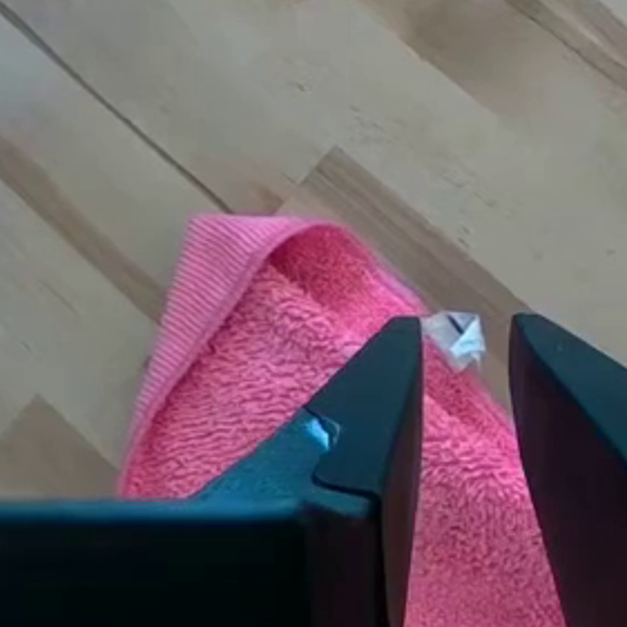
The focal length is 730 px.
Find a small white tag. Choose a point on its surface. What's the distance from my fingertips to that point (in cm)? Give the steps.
Where the fingertips would meet: pixel (482, 353), depth ≈ 10.9 cm
Small white tag: pixel (458, 335), depth ≈ 22.9 cm
Ahead = object depth − fingertip depth = 22.9 − 10.9 = 12.0 cm
Right of the fingertips ≈ 0.4 cm
Down from the fingertips ≈ 1.5 cm
Total distance = √(ahead² + right² + down²) = √(12.0² + 0.4² + 1.5²) = 12.1 cm
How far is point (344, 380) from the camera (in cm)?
8.2
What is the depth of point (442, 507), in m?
0.211
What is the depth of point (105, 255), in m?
0.256
